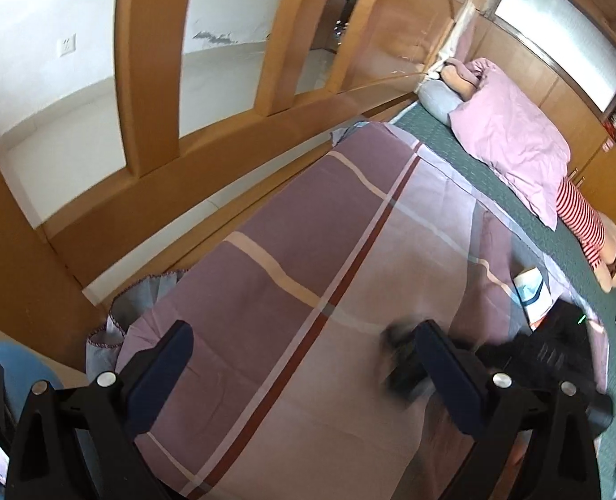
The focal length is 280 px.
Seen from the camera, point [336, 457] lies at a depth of 7.1 inches.
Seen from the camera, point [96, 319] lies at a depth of 6.7 inches.
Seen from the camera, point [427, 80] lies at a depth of 27.9 inches.
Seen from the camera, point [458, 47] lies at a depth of 26.3 inches.
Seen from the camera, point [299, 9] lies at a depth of 6.1 inches.
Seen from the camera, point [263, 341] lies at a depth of 8.6 inches.
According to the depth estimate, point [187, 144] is 7.4 inches from the camera.
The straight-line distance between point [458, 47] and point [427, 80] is 9.0 inches.
